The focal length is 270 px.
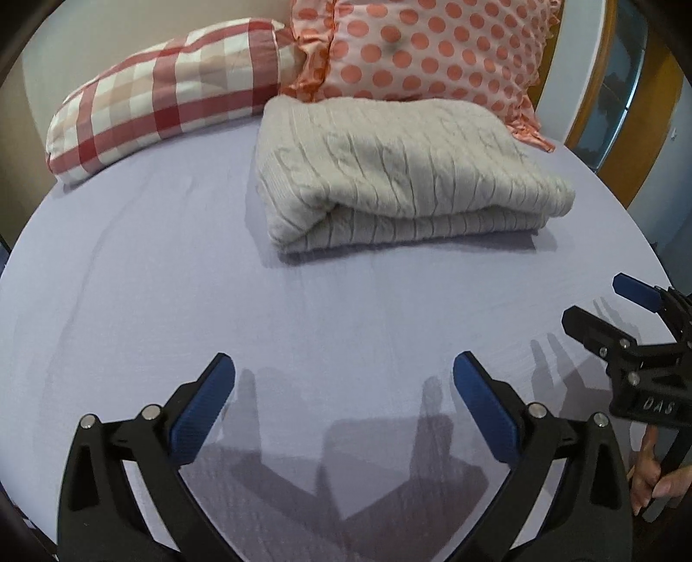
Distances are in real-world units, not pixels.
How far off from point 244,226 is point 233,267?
0.120 feet

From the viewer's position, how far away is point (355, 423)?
4.22 inches

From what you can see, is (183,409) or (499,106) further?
(499,106)

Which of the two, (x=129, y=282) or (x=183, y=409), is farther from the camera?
(x=129, y=282)

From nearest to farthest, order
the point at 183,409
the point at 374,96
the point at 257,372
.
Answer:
the point at 183,409, the point at 257,372, the point at 374,96

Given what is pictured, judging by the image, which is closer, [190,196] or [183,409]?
[183,409]

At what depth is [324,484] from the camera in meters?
0.09

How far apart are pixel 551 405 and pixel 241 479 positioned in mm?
173

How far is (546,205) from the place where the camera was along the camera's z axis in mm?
146

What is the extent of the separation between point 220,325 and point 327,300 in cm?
6.0

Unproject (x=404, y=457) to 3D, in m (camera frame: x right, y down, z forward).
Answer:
(0.027, 0.079, 0.098)

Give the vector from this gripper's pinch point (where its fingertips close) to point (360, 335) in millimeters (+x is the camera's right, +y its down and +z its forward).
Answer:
(8, -7, 3)

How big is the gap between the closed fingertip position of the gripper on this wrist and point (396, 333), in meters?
0.03

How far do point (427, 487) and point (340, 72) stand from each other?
41.2 centimetres

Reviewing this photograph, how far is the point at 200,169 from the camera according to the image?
8.47 inches

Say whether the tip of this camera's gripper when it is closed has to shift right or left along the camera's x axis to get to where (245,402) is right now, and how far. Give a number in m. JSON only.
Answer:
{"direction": "left", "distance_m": 0.047}

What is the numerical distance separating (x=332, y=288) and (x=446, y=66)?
37.1 cm

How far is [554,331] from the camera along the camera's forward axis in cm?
14.0

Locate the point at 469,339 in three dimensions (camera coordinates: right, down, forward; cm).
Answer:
(7.0, 3.2, 13.5)

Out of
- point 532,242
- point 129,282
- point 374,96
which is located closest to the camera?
point 129,282

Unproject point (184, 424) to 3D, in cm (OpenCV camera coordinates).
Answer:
(-5.0, 4.4, 6.2)

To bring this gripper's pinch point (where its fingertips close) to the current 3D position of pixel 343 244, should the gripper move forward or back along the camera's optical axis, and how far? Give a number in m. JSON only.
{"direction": "forward", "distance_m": 0.029}

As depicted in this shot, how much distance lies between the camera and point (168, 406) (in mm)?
66

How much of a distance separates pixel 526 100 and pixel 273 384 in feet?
2.12

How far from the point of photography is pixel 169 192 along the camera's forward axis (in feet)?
0.64

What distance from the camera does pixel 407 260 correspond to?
6.51 inches

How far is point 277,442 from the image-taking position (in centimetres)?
9.9
